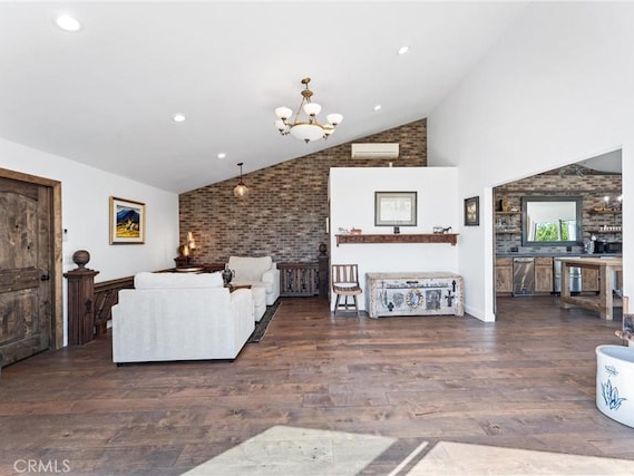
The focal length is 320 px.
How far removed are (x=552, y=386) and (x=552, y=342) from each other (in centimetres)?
131

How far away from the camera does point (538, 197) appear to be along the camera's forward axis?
701 cm

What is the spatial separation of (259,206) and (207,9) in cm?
502

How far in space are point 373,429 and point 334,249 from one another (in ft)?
12.0

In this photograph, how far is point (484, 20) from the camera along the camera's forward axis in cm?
375

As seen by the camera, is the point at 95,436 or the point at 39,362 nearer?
the point at 95,436

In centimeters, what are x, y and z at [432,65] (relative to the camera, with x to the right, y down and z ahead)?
(165, -245, 452)

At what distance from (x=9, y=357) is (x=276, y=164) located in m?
5.42

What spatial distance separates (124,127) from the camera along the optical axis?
12.2 ft

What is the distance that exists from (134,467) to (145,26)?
116 inches

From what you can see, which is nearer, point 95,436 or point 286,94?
point 95,436

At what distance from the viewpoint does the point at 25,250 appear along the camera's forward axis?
353 cm

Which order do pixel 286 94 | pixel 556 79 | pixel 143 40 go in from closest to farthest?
pixel 143 40 → pixel 556 79 → pixel 286 94

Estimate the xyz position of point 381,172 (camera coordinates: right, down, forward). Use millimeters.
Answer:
(1126, -1139, 5543)

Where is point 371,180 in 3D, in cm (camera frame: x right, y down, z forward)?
(95, -100, 554)

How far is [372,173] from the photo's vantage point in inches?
219

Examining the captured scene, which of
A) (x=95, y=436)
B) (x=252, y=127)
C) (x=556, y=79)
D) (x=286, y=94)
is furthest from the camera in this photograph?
(x=252, y=127)

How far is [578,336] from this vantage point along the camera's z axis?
3.87 metres

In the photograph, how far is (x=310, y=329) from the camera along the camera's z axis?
4.43 m

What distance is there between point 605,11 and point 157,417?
4682 mm

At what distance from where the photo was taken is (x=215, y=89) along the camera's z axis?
3.54 m

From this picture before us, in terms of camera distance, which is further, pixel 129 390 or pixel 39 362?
pixel 39 362

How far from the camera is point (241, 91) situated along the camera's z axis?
3.75 m
